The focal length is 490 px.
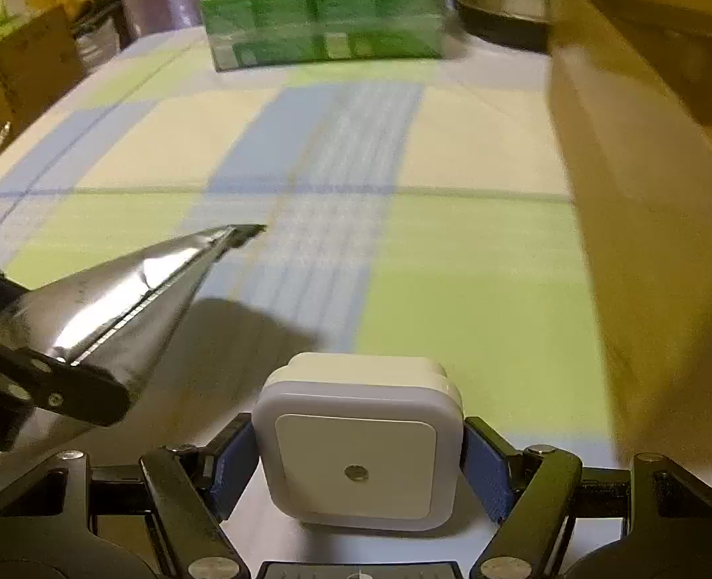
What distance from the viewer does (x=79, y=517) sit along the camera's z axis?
0.06 meters

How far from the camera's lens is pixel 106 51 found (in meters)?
1.31

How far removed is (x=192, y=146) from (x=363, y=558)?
1.157 ft

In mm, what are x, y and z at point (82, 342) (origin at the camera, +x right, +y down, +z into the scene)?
(-99, 18, 160)

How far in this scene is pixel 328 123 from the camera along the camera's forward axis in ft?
1.30

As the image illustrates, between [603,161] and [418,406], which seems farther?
[603,161]

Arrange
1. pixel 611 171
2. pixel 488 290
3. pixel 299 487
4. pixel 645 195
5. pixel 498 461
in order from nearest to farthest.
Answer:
pixel 498 461 < pixel 299 487 < pixel 645 195 < pixel 611 171 < pixel 488 290

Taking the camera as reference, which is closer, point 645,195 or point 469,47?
point 645,195

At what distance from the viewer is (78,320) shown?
16.6 cm

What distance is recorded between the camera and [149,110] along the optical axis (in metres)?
0.48

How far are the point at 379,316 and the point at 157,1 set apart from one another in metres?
1.62

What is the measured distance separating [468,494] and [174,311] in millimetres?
132

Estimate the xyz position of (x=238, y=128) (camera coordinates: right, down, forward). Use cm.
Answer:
(-10.3, -14.1, 41.2)

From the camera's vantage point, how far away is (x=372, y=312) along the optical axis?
0.819 ft

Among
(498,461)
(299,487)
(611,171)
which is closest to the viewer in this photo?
(498,461)

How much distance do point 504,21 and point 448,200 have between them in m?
0.31

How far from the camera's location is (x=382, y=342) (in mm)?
236

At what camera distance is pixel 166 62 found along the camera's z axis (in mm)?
586

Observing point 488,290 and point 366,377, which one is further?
point 488,290

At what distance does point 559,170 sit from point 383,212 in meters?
0.13

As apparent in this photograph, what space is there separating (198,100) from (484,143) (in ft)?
0.97

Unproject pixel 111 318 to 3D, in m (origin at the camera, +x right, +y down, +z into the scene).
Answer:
(-0.089, 0.010, 0.167)

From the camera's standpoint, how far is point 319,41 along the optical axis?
478 mm
